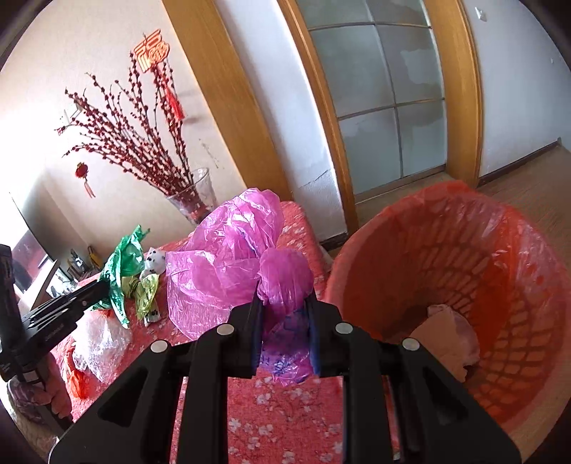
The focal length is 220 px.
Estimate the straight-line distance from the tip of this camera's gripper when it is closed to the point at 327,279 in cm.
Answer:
10.1

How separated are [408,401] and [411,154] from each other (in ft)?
4.981

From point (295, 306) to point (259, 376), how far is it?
0.355ft

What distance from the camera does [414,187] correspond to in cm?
128.2

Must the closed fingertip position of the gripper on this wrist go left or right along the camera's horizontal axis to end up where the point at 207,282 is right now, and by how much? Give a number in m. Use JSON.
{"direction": "left", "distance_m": 0.050}

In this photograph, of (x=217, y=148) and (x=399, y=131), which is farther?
(x=399, y=131)

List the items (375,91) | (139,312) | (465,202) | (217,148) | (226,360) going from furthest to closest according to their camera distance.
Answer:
1. (375,91)
2. (217,148)
3. (139,312)
4. (465,202)
5. (226,360)

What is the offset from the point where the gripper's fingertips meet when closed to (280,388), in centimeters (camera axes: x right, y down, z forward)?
(-0.5, 9.0, 1.7)

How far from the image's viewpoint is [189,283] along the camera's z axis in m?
0.139

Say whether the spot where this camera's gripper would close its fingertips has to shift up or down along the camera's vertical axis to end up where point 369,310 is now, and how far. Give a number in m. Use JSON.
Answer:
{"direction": "down", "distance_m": 0.053}

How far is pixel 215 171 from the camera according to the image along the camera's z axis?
81.6 centimetres

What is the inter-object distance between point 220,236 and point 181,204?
0.425 m

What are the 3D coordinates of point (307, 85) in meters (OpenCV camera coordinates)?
(0.081, -0.526, 0.659)

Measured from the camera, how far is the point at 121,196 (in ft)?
2.597

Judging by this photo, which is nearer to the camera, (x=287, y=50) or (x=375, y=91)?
(x=287, y=50)

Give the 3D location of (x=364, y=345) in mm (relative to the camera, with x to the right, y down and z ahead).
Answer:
(28, 40, 66)

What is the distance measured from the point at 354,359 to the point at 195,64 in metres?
0.836

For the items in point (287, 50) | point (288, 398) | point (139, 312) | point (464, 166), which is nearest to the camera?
point (288, 398)

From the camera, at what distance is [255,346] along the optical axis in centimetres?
7.5

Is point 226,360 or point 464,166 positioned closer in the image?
point 226,360

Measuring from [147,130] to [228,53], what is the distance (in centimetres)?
38.2

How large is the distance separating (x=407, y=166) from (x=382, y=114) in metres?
0.419

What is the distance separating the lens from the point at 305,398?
0.134 meters

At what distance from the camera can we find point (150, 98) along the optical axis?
1.827ft

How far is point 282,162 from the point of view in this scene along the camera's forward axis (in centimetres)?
84.0

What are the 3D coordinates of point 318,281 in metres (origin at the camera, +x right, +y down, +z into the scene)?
(0.034, 0.050, 0.218)

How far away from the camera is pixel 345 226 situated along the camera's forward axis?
1086 millimetres
